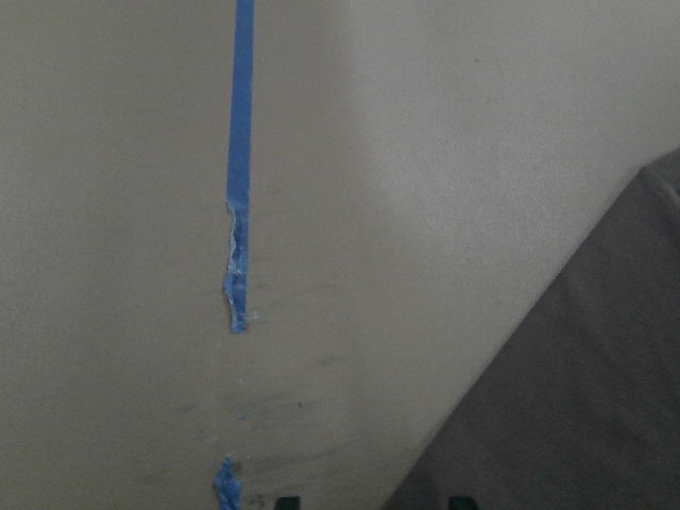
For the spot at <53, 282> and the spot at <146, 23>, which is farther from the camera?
The spot at <146, 23>
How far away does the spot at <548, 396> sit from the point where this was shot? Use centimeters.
18.3 centimeters
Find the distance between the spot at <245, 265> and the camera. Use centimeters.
20.4 centimeters
